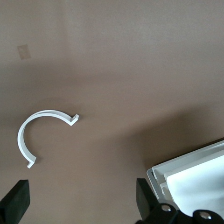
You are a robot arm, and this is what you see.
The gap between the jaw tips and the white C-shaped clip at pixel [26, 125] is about 345 millimetres.
